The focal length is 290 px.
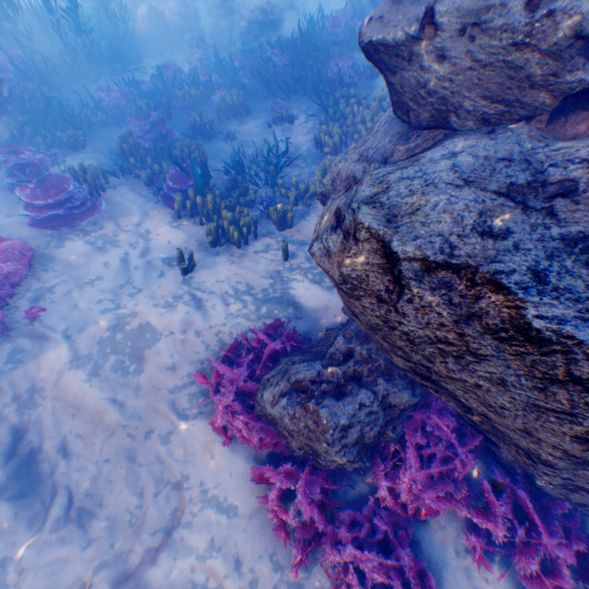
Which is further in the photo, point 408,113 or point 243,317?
point 243,317

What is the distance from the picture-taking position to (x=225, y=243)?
22.7 ft

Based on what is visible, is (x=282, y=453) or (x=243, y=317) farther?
(x=243, y=317)

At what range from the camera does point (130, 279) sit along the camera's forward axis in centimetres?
630

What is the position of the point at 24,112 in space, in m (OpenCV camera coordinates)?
(-8.81, -5.93, 9.61)

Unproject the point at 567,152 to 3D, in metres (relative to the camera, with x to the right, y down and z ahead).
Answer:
(2.65, -1.38, 2.86)

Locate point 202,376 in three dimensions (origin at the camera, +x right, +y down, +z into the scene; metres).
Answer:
(-1.53, 1.37, 4.88)

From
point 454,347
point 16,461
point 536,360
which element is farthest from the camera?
point 16,461

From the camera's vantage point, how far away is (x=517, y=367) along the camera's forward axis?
2330mm

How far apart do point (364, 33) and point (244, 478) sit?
6344 millimetres

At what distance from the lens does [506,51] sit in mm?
2951

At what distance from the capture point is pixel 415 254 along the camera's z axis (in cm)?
253

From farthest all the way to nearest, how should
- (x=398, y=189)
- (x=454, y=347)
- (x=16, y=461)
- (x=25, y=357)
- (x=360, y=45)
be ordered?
(x=25, y=357)
(x=16, y=461)
(x=360, y=45)
(x=398, y=189)
(x=454, y=347)

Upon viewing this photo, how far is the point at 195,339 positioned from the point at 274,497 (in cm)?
294

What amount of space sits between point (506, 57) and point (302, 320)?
4490 mm

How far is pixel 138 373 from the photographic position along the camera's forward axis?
17.0 ft

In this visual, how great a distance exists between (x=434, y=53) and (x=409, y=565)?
6.00 m

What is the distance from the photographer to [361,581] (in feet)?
12.5

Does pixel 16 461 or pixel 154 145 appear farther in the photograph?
pixel 154 145

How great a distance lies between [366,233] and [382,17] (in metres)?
2.93

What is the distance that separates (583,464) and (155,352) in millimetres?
5802

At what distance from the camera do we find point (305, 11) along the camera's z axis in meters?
21.5

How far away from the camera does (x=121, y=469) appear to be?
14.9ft
